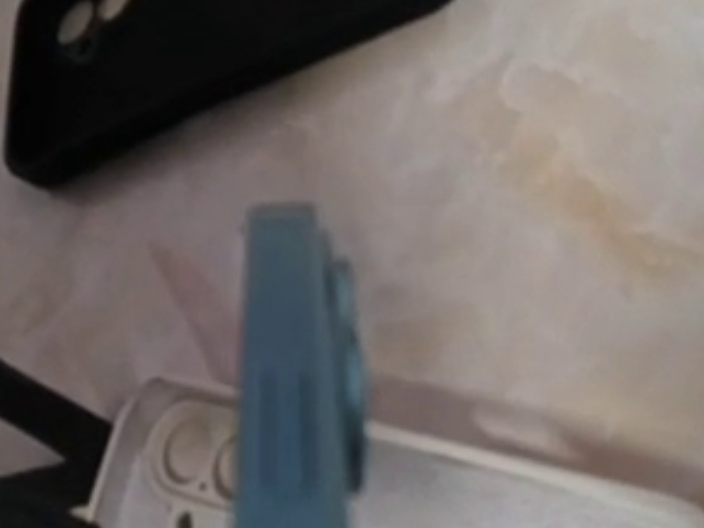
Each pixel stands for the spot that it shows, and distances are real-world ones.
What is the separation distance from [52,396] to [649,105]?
151 mm

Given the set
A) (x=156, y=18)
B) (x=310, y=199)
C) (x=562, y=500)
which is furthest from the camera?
(x=156, y=18)

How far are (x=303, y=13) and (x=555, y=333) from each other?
0.115 m

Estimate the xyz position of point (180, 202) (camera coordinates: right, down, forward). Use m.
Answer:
(-0.045, -0.016, 0.320)

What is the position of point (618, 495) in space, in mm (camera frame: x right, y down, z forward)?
(48, 41, 218)

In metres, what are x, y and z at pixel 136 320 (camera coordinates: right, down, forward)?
(-0.055, 0.014, 0.313)

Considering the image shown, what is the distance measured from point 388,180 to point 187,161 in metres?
0.067

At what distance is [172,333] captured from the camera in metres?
0.303

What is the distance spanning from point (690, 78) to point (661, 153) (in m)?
0.017

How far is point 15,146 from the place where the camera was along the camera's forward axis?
355 millimetres

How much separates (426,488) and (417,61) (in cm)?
10.2

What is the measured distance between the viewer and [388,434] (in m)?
0.253

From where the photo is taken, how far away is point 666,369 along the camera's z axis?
22.5cm

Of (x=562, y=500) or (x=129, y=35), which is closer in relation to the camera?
(x=562, y=500)

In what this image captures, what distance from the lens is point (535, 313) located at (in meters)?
0.246

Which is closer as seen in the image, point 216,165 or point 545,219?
point 545,219

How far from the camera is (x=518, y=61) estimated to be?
272mm

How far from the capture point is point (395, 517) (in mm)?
247

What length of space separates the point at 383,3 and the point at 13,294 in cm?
13.9

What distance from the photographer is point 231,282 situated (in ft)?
0.977

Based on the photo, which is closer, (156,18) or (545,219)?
(545,219)

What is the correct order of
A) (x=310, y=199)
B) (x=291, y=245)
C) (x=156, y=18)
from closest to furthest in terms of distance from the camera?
(x=291, y=245)
(x=310, y=199)
(x=156, y=18)

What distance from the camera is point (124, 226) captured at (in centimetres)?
32.9
